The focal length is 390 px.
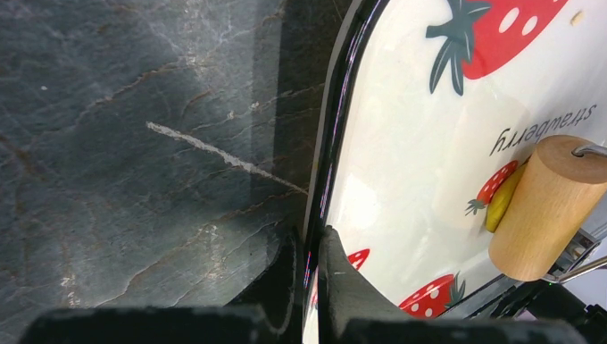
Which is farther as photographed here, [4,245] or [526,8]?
[526,8]

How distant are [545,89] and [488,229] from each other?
10.7 centimetres

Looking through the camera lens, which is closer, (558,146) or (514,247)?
(558,146)

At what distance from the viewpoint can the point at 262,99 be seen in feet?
0.36

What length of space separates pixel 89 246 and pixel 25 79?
4.8 cm

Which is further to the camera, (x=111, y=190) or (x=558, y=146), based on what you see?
(x=558, y=146)

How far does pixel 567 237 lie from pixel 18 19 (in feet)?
0.86

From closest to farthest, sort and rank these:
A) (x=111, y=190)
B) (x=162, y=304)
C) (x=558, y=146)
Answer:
(x=111, y=190) < (x=162, y=304) < (x=558, y=146)

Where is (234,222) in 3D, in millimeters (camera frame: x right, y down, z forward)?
(-23, 17, 131)

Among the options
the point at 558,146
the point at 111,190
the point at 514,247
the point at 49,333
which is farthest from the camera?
the point at 514,247

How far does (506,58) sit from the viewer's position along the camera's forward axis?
0.16 meters

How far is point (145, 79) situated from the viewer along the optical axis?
8.8cm

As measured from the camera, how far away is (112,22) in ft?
0.26

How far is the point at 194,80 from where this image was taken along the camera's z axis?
0.10m

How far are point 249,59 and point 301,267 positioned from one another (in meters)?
0.06

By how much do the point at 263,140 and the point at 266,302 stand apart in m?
0.05

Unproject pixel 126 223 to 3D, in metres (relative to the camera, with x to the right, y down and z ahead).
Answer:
(-0.049, 0.014, 0.107)

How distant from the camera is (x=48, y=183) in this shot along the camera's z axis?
90 mm

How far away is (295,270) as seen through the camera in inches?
4.00

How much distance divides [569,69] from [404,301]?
0.18 meters

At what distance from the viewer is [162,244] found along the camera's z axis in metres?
0.12

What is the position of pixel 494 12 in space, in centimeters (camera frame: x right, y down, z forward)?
(6.7, -5.6, 13.5)

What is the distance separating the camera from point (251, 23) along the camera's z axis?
0.309 feet
